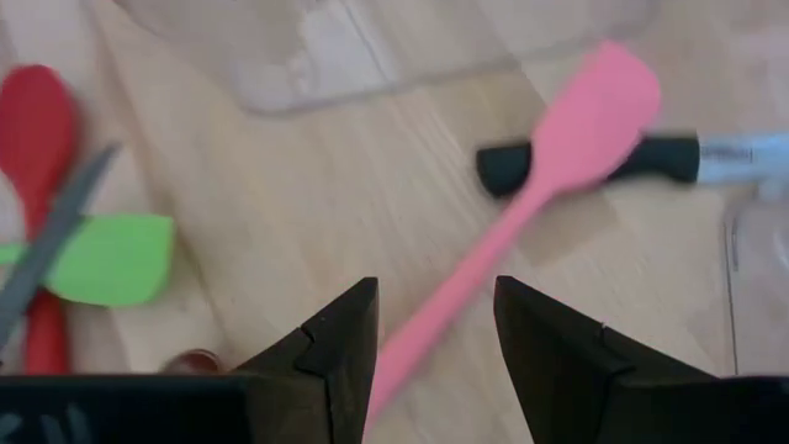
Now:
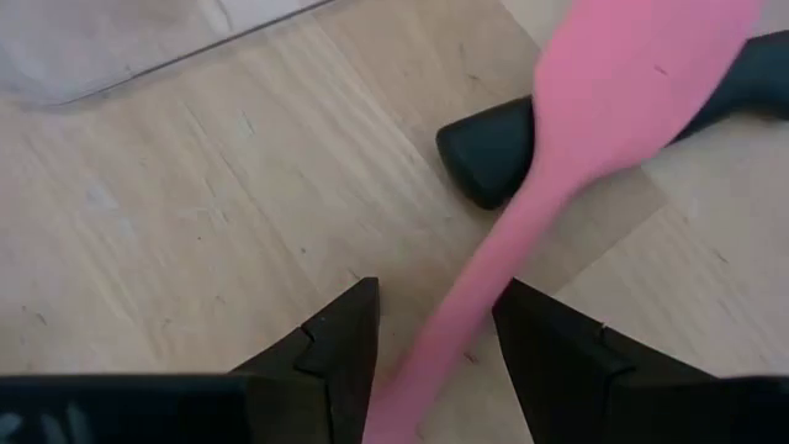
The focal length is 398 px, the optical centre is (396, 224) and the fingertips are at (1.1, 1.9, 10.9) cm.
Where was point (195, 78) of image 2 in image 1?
[350, 110]
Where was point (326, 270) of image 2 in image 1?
[412, 232]
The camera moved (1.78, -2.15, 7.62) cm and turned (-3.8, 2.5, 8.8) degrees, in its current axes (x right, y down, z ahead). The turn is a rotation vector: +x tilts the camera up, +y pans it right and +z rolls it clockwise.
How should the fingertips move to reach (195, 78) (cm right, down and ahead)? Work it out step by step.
In image 1: (350, 110)
Lens distortion: small
With the camera's turn undone = (350, 110) rotated by (3.8, -2.5, -8.8) degrees = (312, 90)
Disparity in x = 312 - 195 = 117 px
Pixels from centre = 312 - 396 = -84 px
Depth = (focal length * move right - pixels from centre * move ahead) / disparity = (398 * 1.78 - (-84) * 7.62) / 117 = (708.44 - (-640.08)) / 117 = 1348.52 / 117 = 11.5 cm
Right of the camera = (x - centre x) * depth / focal length = (195 - 396) * 11.5 / 398 = -5.8 cm
Down from the camera = (y - centre y) * depth / focal length = (78 - 224) * 11.5 / 398 = -4.2 cm
From the fingertips = (right, down, depth) - fingertips = (-5.8, -4.2, 11.5) - (1.1, 1.9, 10.9) = (-6.9, -6.1, 0.6) cm
Would closing now pinch that exact spot? no
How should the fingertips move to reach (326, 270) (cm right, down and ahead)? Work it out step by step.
In image 1: (412, 232)
Lens distortion: small
With the camera's turn undone = (412, 232) rotated by (3.8, -2.5, -8.8) degrees = (394, 204)
Disparity in x = 394 - 326 = 68 px
Pixels from centre = 394 - 396 = -2 px
Depth = (focal length * move right - pixels from centre * move ahead) / disparity = (398 * 1.78 - (-2) * 7.62) / 68 = (708.44 - (-15.24)) / 68 = 723.68 / 68 = 10.6 cm
Right of the camera = (x - centre x) * depth / focal length = (326 - 396) * 10.6 / 398 = -1.9 cm
Down from the camera = (y - centre y) * depth / focal length = (270 - 224) * 10.6 / 398 = 1.2 cm
From the fingertips = (right, down, depth) - fingertips = (-1.9, 1.2, 10.6) - (1.1, 1.9, 10.9) = (-3.0, -0.7, -0.3) cm
Would closing now pinch that exact spot? maybe
